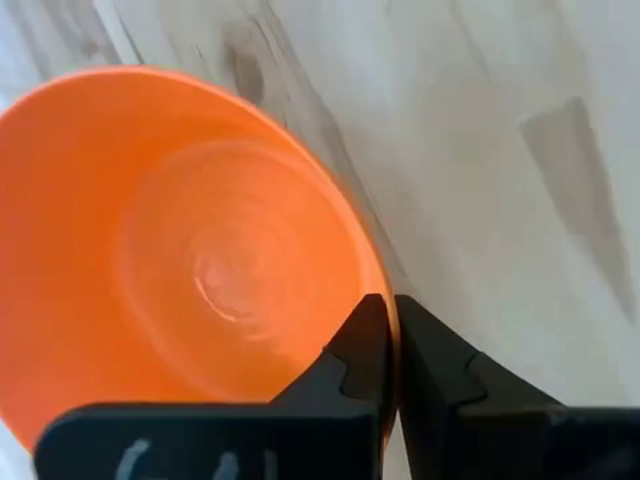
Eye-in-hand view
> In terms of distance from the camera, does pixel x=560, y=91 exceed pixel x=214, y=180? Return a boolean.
true
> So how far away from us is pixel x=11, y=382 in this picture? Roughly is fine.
approximately 134 mm
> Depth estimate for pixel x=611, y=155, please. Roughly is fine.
approximately 199 mm
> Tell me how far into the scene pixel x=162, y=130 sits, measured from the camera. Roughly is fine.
approximately 130 mm
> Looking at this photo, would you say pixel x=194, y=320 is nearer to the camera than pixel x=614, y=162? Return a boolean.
true
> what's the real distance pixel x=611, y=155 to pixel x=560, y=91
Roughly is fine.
approximately 40 mm
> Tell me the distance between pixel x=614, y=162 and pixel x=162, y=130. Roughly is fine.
approximately 202 mm
